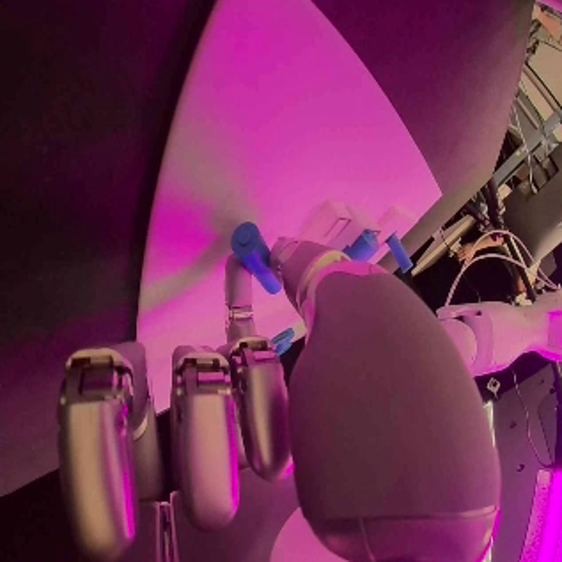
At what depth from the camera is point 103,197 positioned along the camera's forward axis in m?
0.072

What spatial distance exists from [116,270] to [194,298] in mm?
58

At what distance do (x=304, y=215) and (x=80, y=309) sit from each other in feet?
0.446

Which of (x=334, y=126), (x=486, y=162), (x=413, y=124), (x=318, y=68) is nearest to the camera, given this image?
(x=318, y=68)

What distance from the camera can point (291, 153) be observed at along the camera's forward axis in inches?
4.20

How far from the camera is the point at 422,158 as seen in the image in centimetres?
18.5

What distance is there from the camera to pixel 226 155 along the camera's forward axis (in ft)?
0.289

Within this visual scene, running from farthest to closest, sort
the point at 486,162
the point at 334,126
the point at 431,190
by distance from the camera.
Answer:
the point at 486,162 > the point at 431,190 > the point at 334,126

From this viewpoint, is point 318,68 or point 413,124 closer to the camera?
point 318,68

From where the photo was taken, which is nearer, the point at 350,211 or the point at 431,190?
the point at 350,211

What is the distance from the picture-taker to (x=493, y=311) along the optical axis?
0.324 m

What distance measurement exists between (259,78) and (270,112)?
0.014m

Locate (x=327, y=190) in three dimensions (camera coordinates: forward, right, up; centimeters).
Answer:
(14.6, 2.8, 4.6)

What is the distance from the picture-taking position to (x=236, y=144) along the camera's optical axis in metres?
0.087

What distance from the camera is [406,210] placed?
26.5 centimetres

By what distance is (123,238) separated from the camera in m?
0.089

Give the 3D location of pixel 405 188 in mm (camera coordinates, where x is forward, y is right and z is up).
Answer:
(214, 121, 77)

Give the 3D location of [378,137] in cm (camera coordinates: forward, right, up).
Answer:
(13.1, 5.8, 7.2)

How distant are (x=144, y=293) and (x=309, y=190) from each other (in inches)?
4.02

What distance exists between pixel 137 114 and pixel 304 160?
7.7cm

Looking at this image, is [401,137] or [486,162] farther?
[486,162]

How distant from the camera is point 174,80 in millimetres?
61

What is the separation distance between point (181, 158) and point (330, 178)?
89 mm
